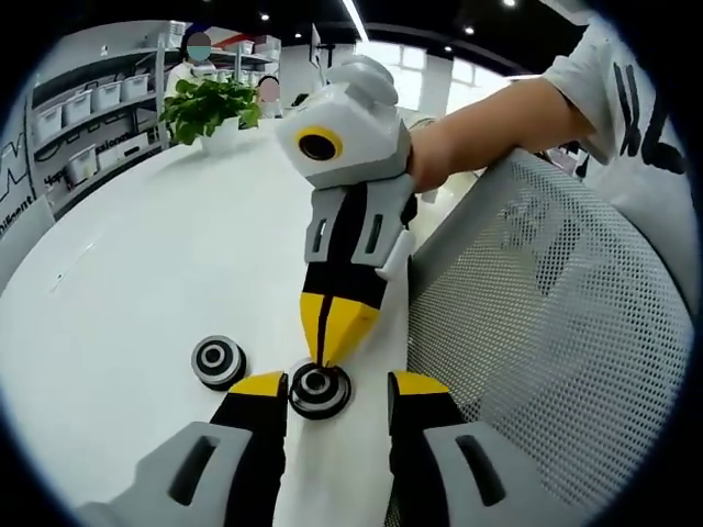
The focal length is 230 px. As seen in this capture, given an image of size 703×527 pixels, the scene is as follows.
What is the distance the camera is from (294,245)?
0.281m

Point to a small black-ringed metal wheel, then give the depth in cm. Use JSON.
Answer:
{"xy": [320, 391], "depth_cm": 13.9}

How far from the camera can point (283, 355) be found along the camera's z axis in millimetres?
174

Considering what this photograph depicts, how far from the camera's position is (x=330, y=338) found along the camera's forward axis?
0.134 meters

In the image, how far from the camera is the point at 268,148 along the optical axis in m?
0.670

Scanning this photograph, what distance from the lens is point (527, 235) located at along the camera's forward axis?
15.1cm

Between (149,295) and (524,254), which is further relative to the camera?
(149,295)

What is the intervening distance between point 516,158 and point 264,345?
0.966 ft

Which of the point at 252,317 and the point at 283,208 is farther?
the point at 283,208

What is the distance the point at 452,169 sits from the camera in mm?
199

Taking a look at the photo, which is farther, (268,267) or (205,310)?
(268,267)

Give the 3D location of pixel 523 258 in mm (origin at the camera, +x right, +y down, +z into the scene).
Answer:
(143, -8, 150)

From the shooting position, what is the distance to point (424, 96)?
3.594 m

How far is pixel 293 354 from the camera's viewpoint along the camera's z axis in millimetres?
176

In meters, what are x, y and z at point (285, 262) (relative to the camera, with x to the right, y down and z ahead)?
(-0.071, -0.006, 0.256)

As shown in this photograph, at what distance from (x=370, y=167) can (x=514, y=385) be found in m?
0.174

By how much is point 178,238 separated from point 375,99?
32.0 centimetres

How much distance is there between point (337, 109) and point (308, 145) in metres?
0.030
